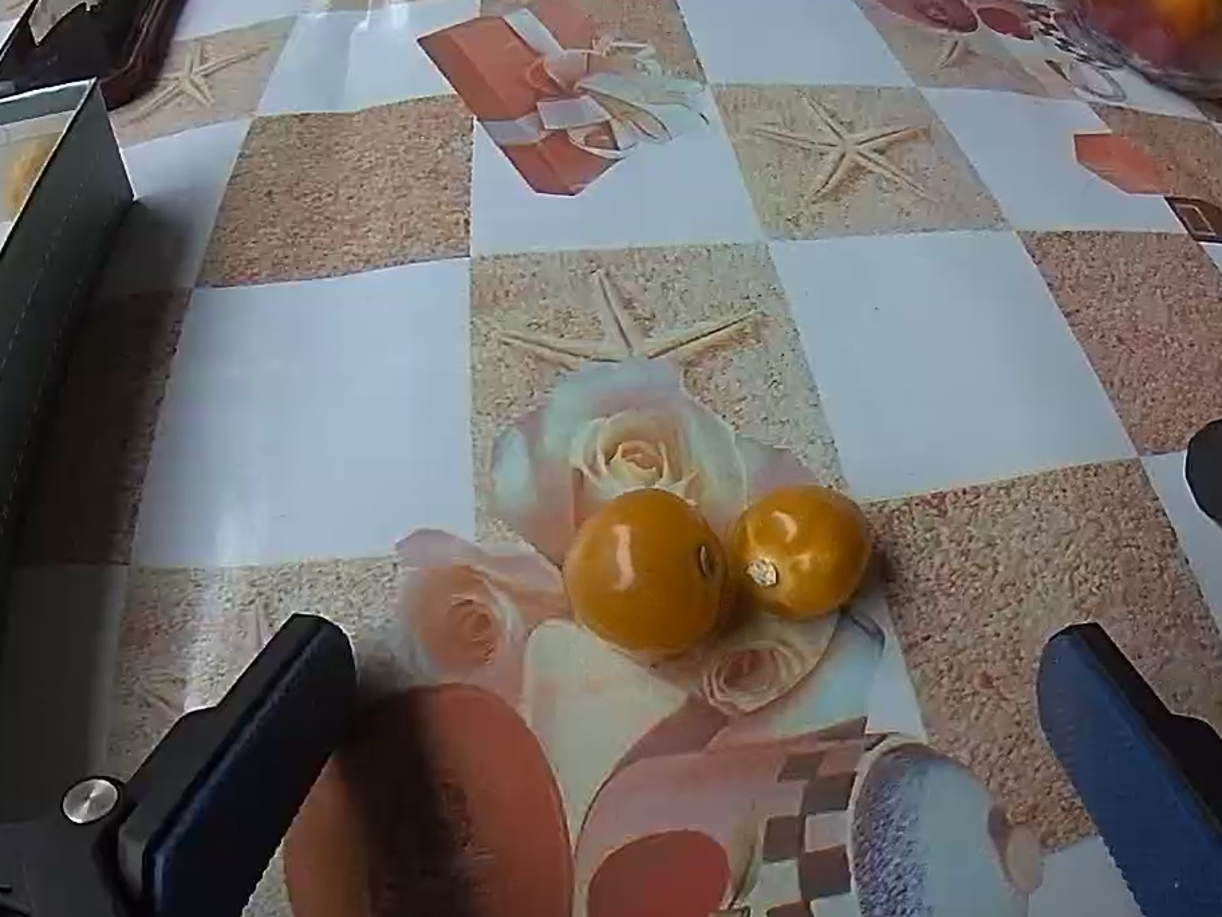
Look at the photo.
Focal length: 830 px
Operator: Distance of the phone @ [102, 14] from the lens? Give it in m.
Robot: About 0.224 m.
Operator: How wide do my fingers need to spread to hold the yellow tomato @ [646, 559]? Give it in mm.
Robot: Probably around 22 mm.
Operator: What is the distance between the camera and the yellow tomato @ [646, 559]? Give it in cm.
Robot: 10.8 cm or so.
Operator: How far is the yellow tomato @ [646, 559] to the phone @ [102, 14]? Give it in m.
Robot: Around 0.293 m, point to point.
